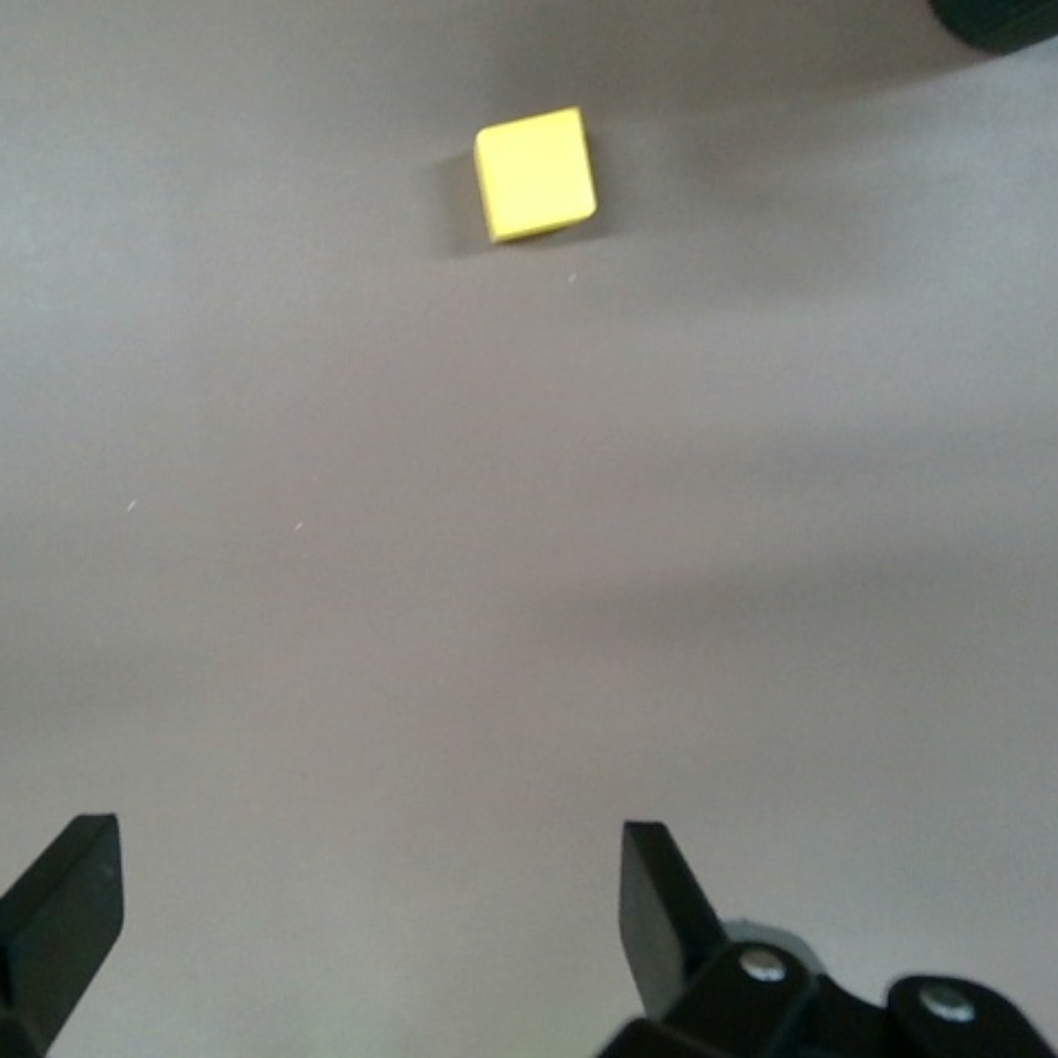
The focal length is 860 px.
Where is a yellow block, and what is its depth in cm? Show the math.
Pixel: (530, 159)
Endpoints: (524, 119), (546, 229)
Apparent size = √((546 − 524)² + (229 − 119)²) = 112 px
Physical size ≈ 5.1 cm
Distance from the camera = focal length × physical size ÷ apparent size = 860 × 5.1 ÷ 112 = 39.2 cm
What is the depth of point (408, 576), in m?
0.513
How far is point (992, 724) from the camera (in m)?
0.537
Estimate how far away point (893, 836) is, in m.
0.557
